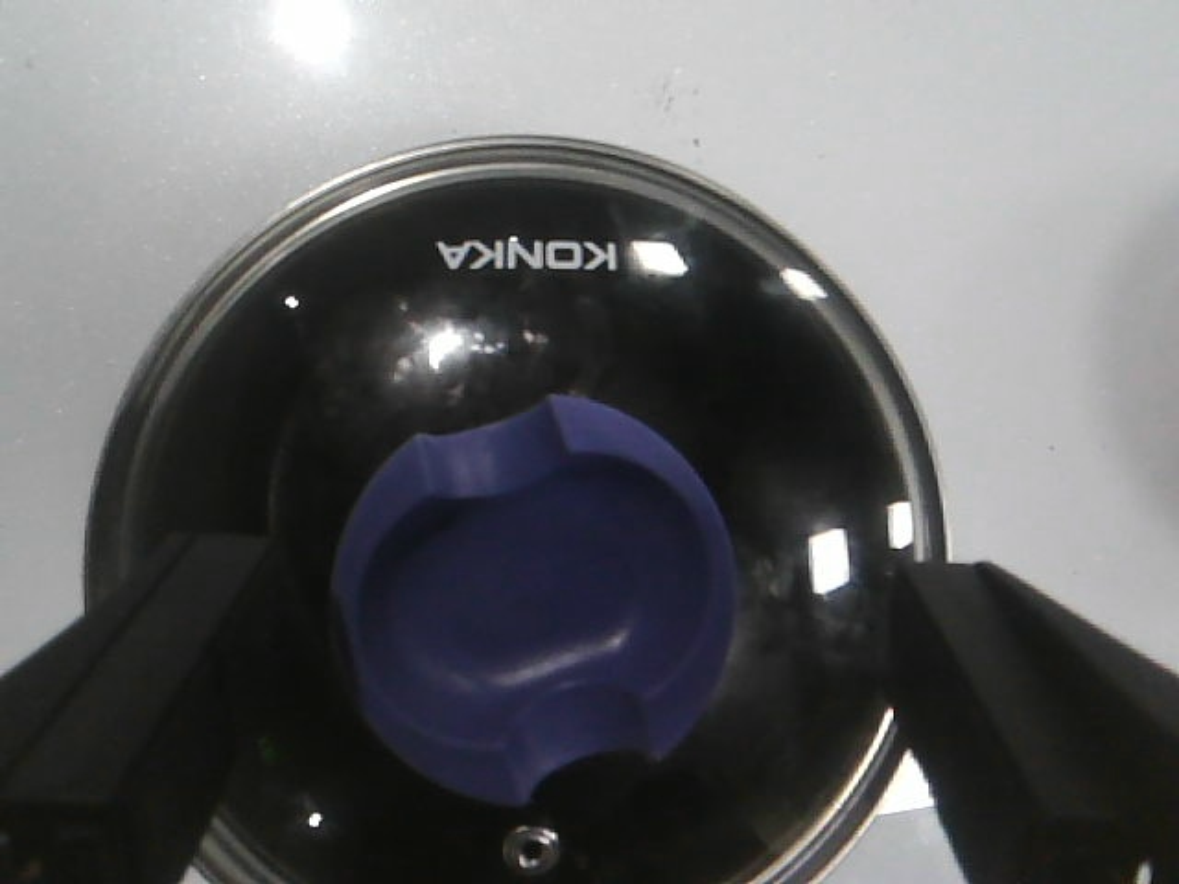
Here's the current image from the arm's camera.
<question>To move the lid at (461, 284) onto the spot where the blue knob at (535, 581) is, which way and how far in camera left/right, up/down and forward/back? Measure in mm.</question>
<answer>right 17, down 51, back 39</answer>
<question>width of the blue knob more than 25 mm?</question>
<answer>Yes.</answer>
